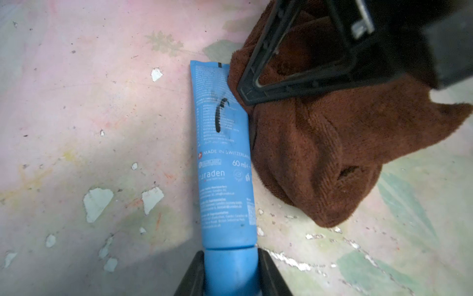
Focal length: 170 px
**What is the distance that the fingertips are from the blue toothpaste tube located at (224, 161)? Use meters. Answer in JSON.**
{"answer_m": 0.048}

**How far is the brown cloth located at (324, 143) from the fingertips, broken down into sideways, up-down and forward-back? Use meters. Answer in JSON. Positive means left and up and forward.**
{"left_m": -0.049, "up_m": 0.054, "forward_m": 0.020}

